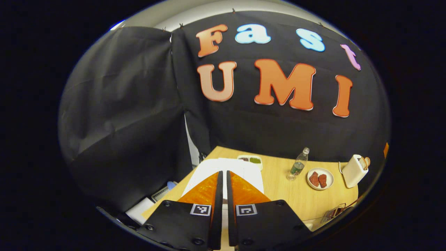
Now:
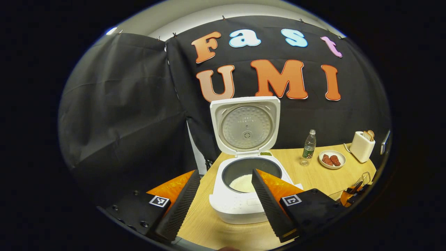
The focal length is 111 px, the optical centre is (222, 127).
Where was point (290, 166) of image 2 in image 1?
[275, 178]
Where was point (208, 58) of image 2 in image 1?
[211, 52]
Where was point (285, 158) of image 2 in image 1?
[273, 169]
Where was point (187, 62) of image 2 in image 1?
[190, 54]
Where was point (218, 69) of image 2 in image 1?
[220, 65]
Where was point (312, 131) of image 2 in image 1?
[306, 150]
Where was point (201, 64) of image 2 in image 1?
[203, 58]
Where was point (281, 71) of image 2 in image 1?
[288, 75]
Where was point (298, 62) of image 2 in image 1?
[310, 67]
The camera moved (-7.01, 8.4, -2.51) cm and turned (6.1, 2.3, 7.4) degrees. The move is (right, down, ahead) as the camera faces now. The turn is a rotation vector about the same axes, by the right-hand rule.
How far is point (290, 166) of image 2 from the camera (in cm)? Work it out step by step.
In image 1: (275, 178)
Lens distortion: too large to triangulate
Depth by eye: about 49.5 cm
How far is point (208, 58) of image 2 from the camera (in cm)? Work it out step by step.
In image 1: (211, 52)
Lens distortion: too large to triangulate
Depth by eye: about 74.1 cm
